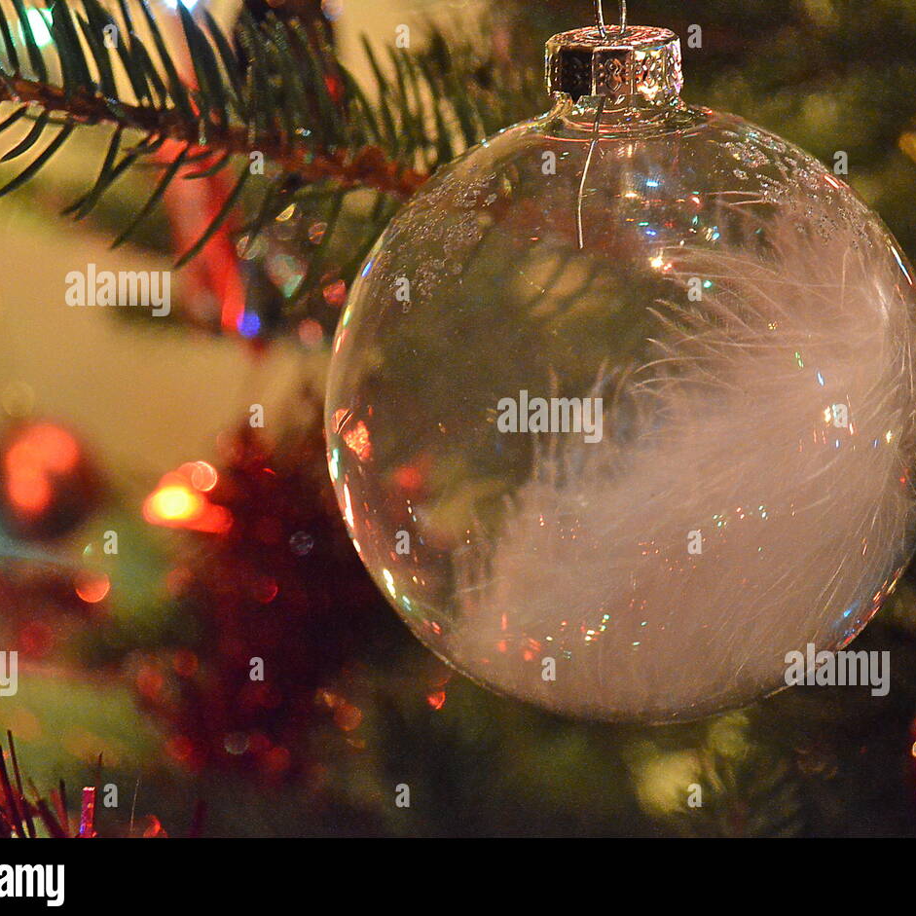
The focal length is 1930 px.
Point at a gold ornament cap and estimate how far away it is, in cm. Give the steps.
Location: (614, 62)
Opposite edges: (546, 62), (680, 63)
Apparent size = √((680 − 546)² + (63 − 62)²) = 134 px
True size ≈ 1.7 cm
Distance = focal length × true size / apparent size = 1930 × 1.7 / 134 = 24.5 cm
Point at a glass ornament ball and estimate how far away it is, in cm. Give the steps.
Location: (637, 411)
Opposite edges: (616, 719), (656, 32)
Apparent size = √((656 − 616)² + (719 − 32)²) = 688 px
True size ≈ 8.4 cm
Distance = focal length × true size / apparent size = 1930 × 8.4 / 688 = 23.6 cm
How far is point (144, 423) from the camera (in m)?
0.422
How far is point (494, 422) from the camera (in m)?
0.231
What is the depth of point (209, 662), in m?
0.358
